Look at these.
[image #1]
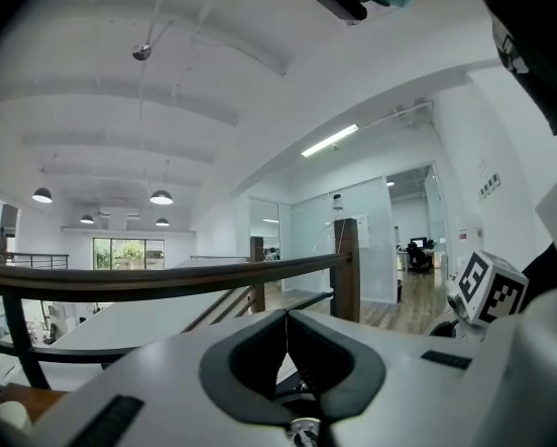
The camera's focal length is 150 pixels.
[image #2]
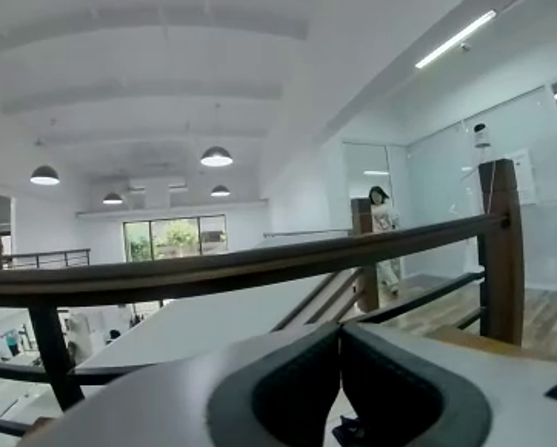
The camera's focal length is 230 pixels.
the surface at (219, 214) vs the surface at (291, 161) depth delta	2.23 m
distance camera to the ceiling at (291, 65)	3.26 m
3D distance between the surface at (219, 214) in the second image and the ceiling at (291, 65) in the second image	4.13 m
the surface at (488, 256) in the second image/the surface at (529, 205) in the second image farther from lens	The surface at (529, 205) in the second image
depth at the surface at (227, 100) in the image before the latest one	2.34 m
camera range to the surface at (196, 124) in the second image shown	4.54 m
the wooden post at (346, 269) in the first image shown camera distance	1.03 m
